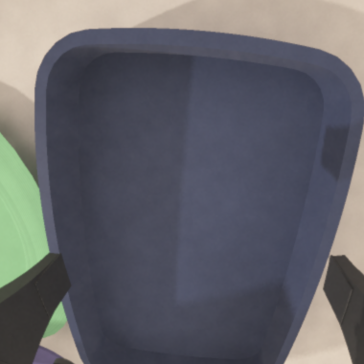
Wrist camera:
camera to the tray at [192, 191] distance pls 160 millimeters.
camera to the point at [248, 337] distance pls 196 millimeters.
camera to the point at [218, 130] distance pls 147 millimeters.
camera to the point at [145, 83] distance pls 143 millimeters.
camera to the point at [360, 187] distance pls 149 millimeters.
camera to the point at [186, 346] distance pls 207 millimeters.
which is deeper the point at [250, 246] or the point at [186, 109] The point at [250, 246].
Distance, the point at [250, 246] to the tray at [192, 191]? 50 millimeters.
